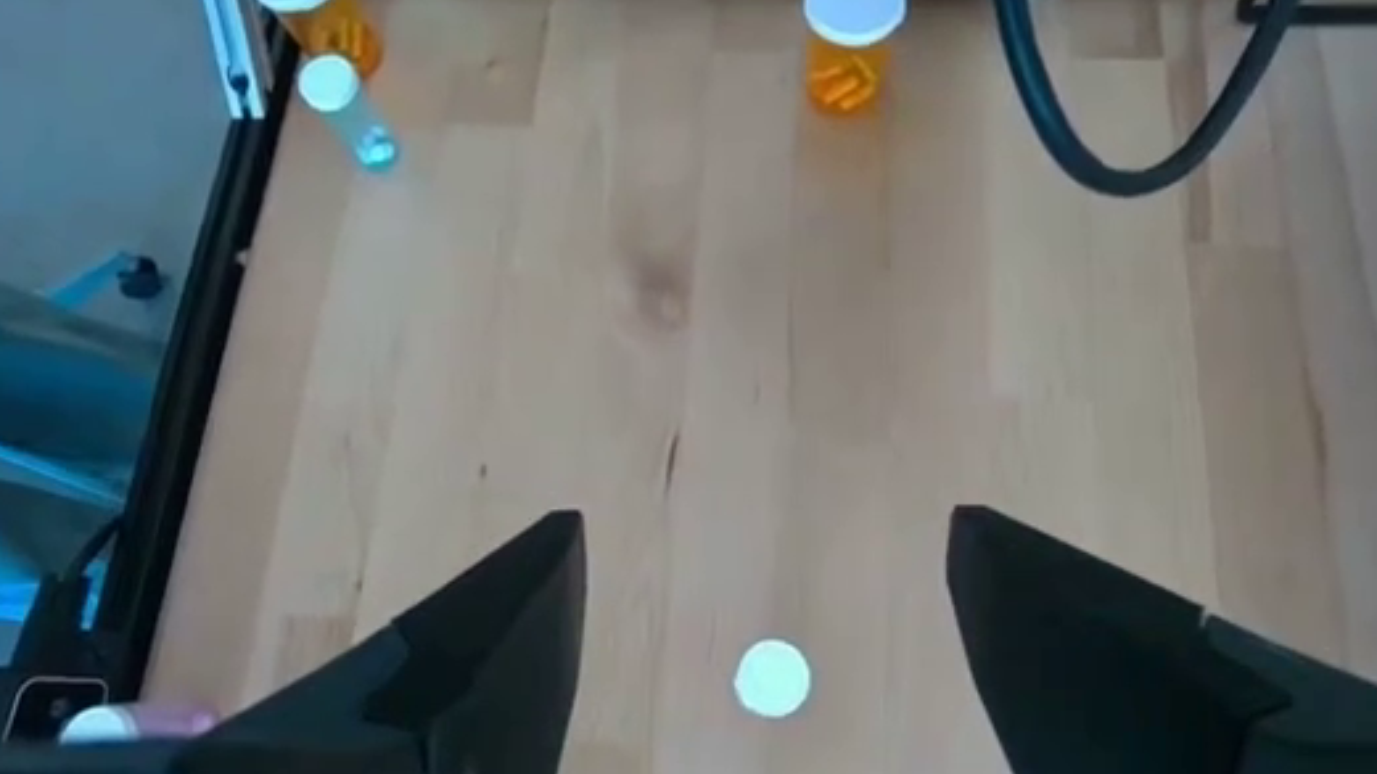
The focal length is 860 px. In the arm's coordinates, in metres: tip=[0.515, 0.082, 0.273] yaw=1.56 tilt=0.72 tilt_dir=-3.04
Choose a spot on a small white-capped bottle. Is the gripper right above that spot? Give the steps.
Small white-capped bottle: pixel (775, 682)
Spot straight below the gripper: (789, 654)
Error right in the image: about -0.005 m
Error up in the image: about -0.009 m
Image right, in the arm's axes = (cos(yaw), sin(yaw)) = (cos(1.56), sin(1.56)) = (0.011, 1.000)
Image up, in the arm's axes = (-sin(yaw), cos(yaw)) = (-1.000, 0.011)
Move = error right * image right + error up * image up = -0.005 * (0.011, 1.000) + (-0.009) * (-1.000, 0.011) = (0.009, -0.005) m
New position = tip + move = (0.515, 0.082) + (0.009, -0.005) = (0.524, 0.077) m
Distance to move = sqrt(0.009^2 + (-0.005)^2) = 0.010 m
Lined up (within 0.02 m)? 0.010 < 0.02, so yes
